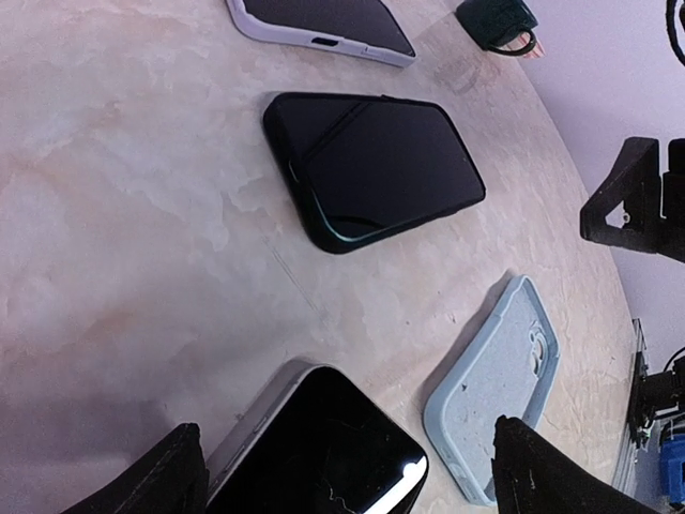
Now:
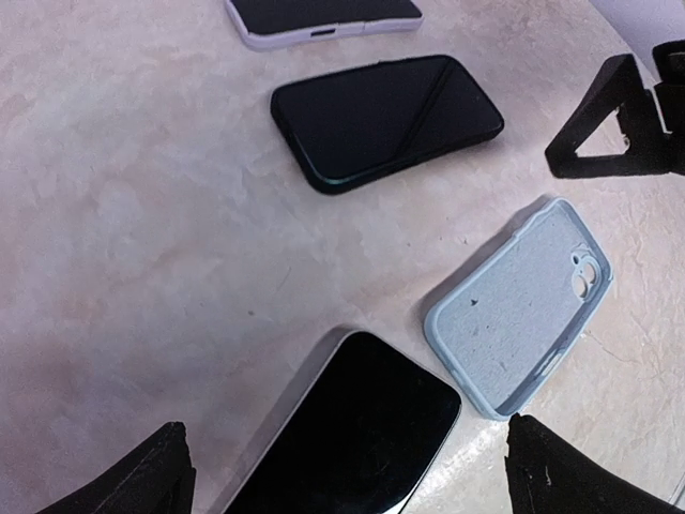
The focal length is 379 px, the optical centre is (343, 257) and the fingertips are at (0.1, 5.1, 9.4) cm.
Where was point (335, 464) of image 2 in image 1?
out of view
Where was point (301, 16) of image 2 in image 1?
[304, 15]
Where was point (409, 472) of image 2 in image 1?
out of view
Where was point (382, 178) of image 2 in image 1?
[385, 238]
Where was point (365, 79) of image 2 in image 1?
[371, 112]
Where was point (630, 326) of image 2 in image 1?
[564, 397]
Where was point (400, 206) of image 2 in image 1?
[398, 274]
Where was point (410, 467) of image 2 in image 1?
out of view
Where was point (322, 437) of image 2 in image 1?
out of view
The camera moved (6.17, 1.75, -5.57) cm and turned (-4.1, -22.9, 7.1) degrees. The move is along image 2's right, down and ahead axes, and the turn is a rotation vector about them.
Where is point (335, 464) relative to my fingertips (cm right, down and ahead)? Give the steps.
Same point in image 1: out of view, so can't triangulate
Depth ~ 15.2 cm
Right of the camera ~ -0.4 cm
Down from the camera ~ 9.2 cm
Offset = (right, down, depth) - fingertips = (-0.4, 9.2, 15.2) - (0.1, 5.1, 9.4) = (-0.5, 4.1, 5.8) cm
Would closing now pinch that exact spot? no
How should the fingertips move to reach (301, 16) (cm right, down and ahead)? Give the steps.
Same point in image 1: (304, 15)
Lens distortion: large, but it has little effect on this depth
Without the rotation = (304, 15) rotated by (4.1, 22.9, -7.1) degrees = (426, -34)
Shift in x = 426 - 301 = 125 px
Pixels from centre = 426 - 343 = 83 px
Depth = (focal length * move right - pixels from centre * move ahead) / shift = (379 * 6.17 - 83 * (-5.57)) / 125 = (2338.43 - (-462.31)) / 125 = 2800.74 / 125 = 22.4 cm
Right of the camera ~ -2.9 cm
Down from the camera ~ -16.6 cm
Offset = (right, down, depth) - fingertips = (-2.9, -16.6, 22.4) - (0.1, 5.1, 9.4) = (-3.0, -21.7, 13.0) cm
Would closing now pinch that exact spot? no
